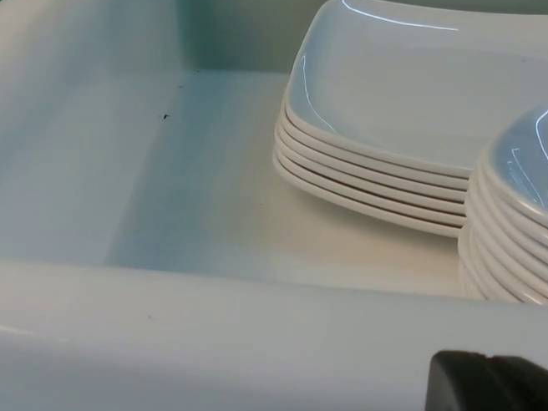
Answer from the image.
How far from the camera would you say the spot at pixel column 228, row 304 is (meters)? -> About 0.150 meters
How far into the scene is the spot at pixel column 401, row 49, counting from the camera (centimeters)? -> About 52.1 centimeters
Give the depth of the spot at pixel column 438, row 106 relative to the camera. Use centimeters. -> About 47.0 centimeters
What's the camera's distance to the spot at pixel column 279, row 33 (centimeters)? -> About 59.6 centimeters
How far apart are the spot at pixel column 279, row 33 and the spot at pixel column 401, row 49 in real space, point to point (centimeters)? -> About 11.4 centimeters
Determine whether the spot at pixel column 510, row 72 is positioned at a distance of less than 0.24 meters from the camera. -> No
